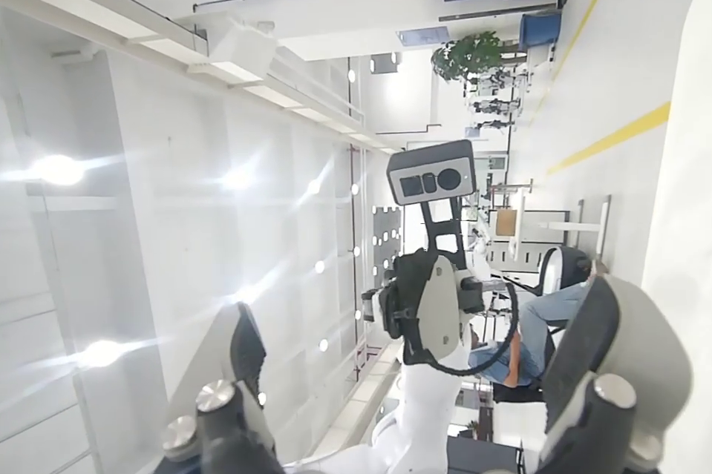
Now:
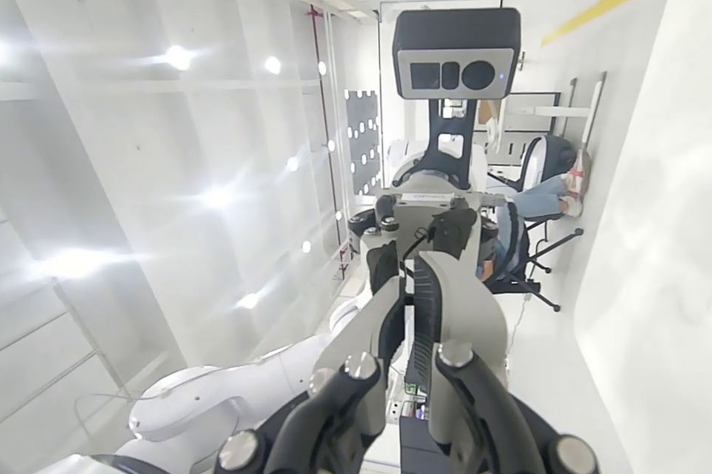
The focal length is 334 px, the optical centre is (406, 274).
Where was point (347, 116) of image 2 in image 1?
[373, 227]
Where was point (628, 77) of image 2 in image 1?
[630, 200]
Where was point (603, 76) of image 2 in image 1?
[608, 198]
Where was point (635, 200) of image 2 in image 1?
[670, 305]
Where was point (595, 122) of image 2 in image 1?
[606, 236]
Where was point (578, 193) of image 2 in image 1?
hidden
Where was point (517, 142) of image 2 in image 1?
[533, 251]
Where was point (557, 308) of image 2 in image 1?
hidden
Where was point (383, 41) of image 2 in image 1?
hidden
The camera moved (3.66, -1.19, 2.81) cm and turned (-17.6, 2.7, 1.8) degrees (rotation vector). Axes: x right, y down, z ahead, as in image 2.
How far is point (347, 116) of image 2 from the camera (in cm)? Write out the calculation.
Same point in image 1: (373, 227)
Lens distortion: small
With the camera's turn undone = (373, 227) rotated by (17.6, -2.7, -1.8) degrees = (350, 115)
Shift in x = 350 - 347 = 3 px, too small to triangulate
Depth ≈ 654.2 cm
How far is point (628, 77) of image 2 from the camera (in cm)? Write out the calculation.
Same point in image 1: (630, 200)
Lens distortion: small
With the camera's turn undone = (630, 200) rotated by (17.6, -2.7, -1.8) degrees = (630, 77)
Shift in x = 630 - 628 = 2 px, too small to triangulate
Depth ≈ 188.6 cm
